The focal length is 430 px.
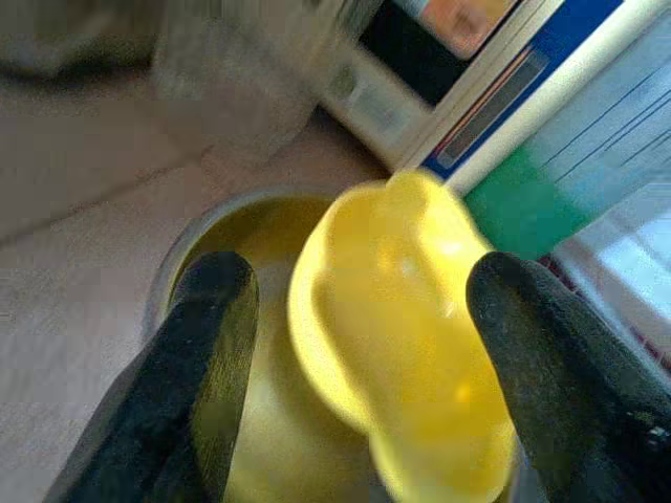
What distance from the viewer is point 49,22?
172 mm

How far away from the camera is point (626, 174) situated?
0.21 m

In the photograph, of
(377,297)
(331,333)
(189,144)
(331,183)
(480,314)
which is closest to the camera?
(480,314)

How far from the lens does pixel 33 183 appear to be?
0.17 meters

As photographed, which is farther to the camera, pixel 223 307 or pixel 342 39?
pixel 342 39

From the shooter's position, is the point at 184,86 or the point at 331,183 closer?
the point at 184,86

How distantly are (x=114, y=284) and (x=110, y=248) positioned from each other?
16 mm

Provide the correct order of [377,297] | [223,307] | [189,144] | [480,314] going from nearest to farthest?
[223,307], [480,314], [377,297], [189,144]

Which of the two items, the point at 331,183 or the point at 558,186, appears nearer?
the point at 558,186

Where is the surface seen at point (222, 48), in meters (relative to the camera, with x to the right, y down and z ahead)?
(-0.061, -0.106, 0.220)

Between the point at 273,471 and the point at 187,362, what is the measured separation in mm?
109

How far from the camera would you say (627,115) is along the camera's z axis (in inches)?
7.57

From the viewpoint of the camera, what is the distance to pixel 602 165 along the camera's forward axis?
0.21 meters

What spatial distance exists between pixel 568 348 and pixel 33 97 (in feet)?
0.76

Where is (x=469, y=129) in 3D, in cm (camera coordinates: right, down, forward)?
(7.1, -6.7, 23.2)

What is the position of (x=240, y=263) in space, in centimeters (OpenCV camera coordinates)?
(-2.2, 0.3, 9.4)

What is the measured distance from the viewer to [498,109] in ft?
0.72

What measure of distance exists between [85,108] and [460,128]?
19.1cm

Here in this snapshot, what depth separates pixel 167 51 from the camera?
0.710 feet

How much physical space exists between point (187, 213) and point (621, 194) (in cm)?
21.8

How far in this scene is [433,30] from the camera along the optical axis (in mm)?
213

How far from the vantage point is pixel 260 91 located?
9.06 inches

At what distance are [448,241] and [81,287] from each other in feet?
0.51
